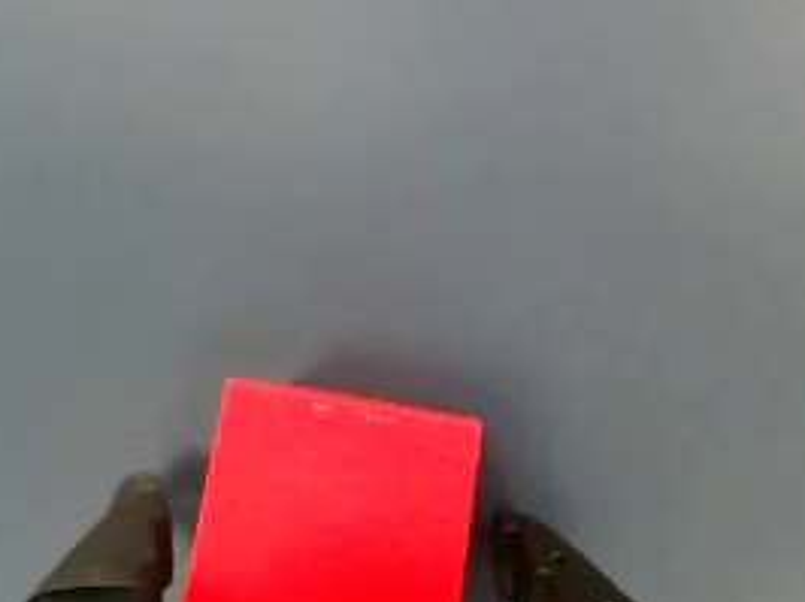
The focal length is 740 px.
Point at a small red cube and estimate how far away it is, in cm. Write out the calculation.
Position in the image: (328, 552)
Endpoints: (202, 519), (463, 568)
Span in pixels = sqrt((463 - 202)^2 + (568 - 519)^2) = 266 px
Real span ≈ 3.8 cm
Distance from the camera = focal length * real span / span in pixels = 740 * 3.8 / 266 = 10.6 cm
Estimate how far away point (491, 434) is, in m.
0.131
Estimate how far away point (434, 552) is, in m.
0.106
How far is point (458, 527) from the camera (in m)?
0.106
